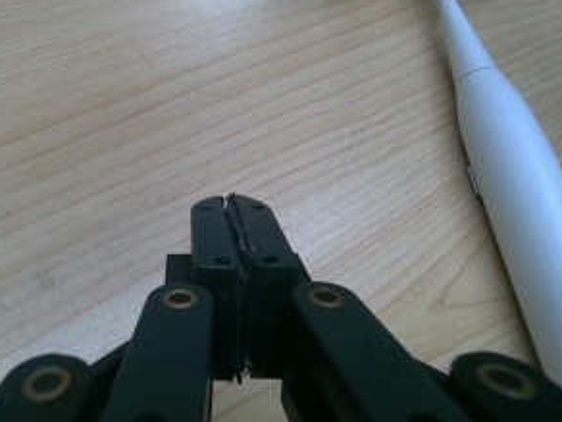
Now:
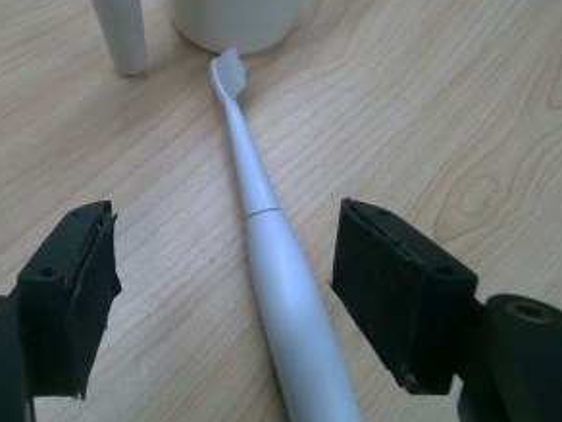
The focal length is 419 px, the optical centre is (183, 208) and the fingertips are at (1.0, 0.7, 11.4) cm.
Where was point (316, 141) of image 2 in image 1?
[517, 51]
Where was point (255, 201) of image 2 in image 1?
[469, 60]
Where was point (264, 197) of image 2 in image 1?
[480, 56]
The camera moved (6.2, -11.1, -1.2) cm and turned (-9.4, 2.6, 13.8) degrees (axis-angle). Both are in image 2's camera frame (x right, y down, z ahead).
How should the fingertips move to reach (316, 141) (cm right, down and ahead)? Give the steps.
Same point in image 1: (517, 51)
Lens distortion: small
Corrected for the turn = (517, 51) rotated by (9.4, -2.6, -13.8) degrees = (459, -106)
Disparity in y = -106 − 141 = -247 px
Pixels from centre = -106 − 208 = -314 px
Depth = (focal length × move down − pixels from centre × move ahead) / disparity = (419 × (-11.1) − (-314) × (-1.2)) / (-247) = (-4650.9 − 376.8) / (-247) = -5027.7 / (-247) = 20.4 cm
Right of the camera = (x − centre x) × depth / focal length = (316 − 183) × 20.4 / 419 = 6.5 cm
Down from the camera = (y − centre y) × depth / focal length = (141 − 208) × 20.4 / 419 = -3.3 cm
Offset = (right, down, depth) − fingertips = (6.5, -3.3, 20.4) − (1.0, 0.7, 11.4) = (5.5, -4.0, 9.0) cm
Between the fingers? no
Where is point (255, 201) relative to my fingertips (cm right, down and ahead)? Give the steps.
Same point in image 1: (469, 60)
Lens distortion: small
Corrected for the turn = (469, 60) rotated by (9.4, -2.6, -13.8) degrees = (412, -85)
Disparity in y = -85 − 201 = -286 px
Pixels from centre = -85 − 208 = -293 px
Depth = (focal length × move down − pixels from centre × move ahead) / disparity = (419 × (-11.1) − (-293) × (-1.2)) / (-286) = (-4650.9 − 351.6) / (-286) = -5002.5 / (-286) = 17.5 cm
Right of the camera = (x − centre x) × depth / focal length = (255 − 183) × 17.5 / 419 = 3.0 cm
Down from the camera = (y − centre y) × depth / focal length = (201 − 208) × 17.5 / 419 = -0.3 cm
Offset = (right, down, depth) − fingertips = (3.0, -0.3, 17.5) − (1.0, 0.7, 11.4) = (2.0, -1.0, 6.1) cm
Between the fingers? no
